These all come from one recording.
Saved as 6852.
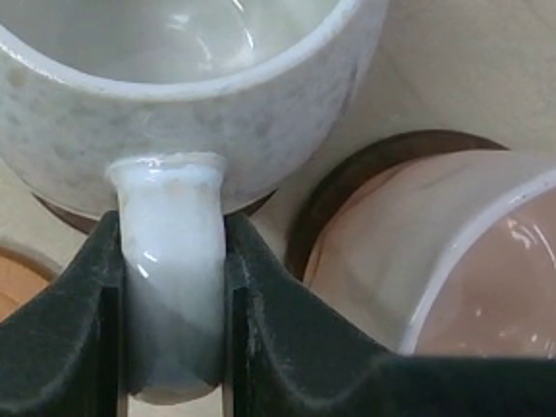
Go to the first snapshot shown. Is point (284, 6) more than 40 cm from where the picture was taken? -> nope
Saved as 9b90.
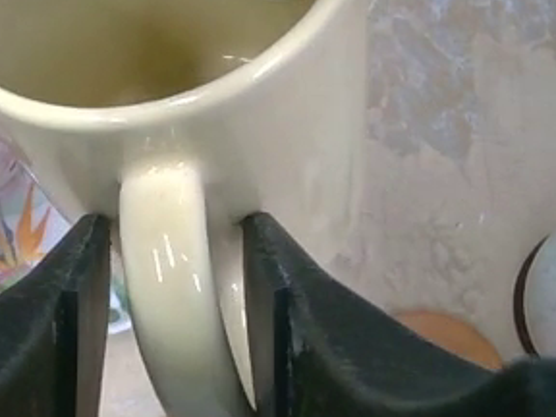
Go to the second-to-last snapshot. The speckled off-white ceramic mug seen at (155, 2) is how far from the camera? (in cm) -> 17.5 cm
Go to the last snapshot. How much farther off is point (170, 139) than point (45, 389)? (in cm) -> 5.1 cm
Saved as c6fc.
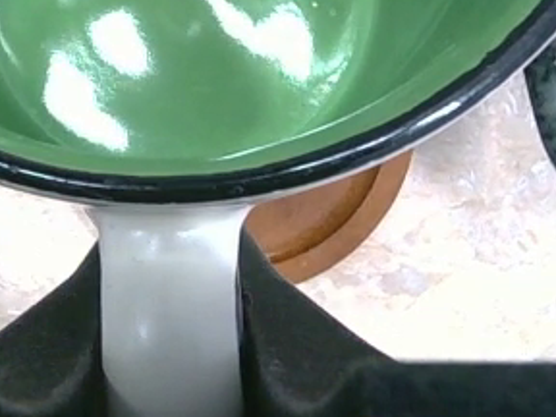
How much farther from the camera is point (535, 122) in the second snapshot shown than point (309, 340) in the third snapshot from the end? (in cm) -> 32.8 cm
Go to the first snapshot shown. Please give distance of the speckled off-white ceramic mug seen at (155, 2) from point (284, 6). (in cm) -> 3.2 cm
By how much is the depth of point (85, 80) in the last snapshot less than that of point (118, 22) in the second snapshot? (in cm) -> 2.6 cm
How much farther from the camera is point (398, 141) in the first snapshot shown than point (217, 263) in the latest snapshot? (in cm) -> 14.0 cm
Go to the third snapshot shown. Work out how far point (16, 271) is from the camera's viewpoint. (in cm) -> 24.3 cm
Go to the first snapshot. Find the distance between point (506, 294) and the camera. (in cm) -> 23.4 cm
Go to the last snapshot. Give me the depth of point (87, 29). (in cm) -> 16.2 cm
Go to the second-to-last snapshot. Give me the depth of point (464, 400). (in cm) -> 3.6 cm
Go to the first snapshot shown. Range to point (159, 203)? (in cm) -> 12.2 cm
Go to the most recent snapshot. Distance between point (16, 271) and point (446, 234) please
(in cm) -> 14.6 cm
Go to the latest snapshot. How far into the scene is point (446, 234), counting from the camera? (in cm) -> 27.1 cm
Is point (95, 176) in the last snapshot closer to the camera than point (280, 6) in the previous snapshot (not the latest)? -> yep
